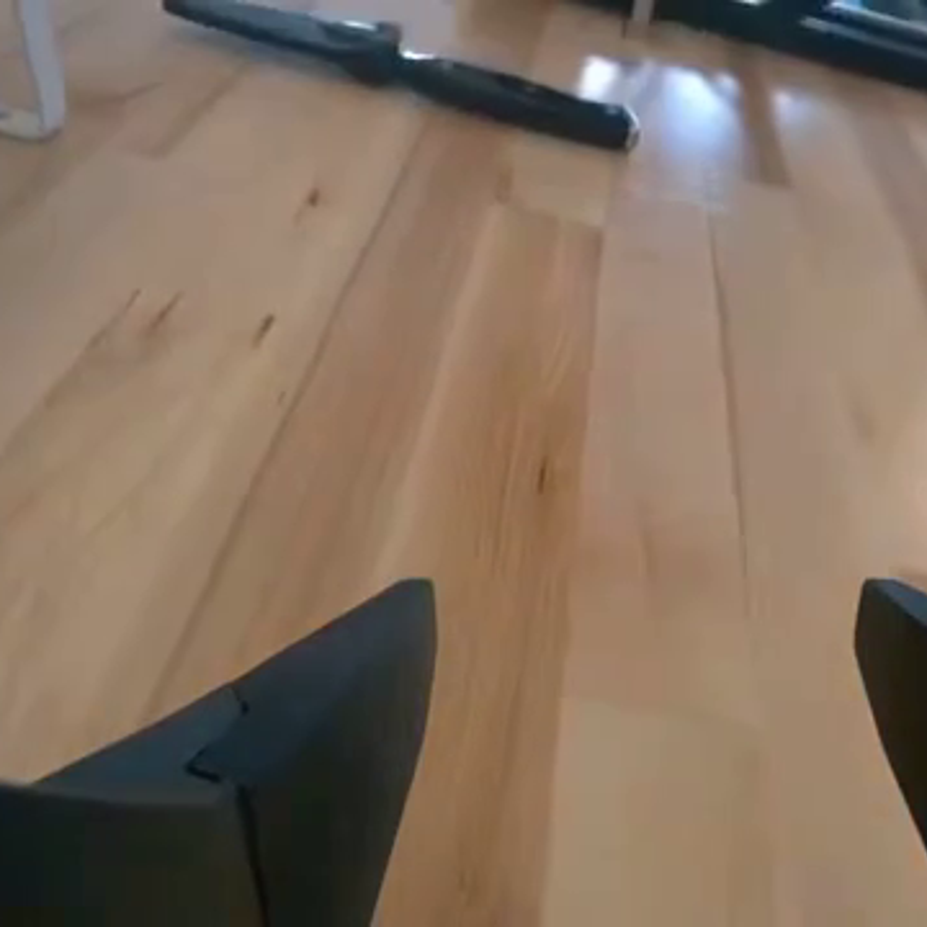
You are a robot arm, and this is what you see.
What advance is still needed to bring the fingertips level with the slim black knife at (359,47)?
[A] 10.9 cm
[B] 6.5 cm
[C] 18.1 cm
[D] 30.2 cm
D
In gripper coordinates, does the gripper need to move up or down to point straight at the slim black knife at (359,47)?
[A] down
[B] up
B
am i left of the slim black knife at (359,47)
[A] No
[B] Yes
A
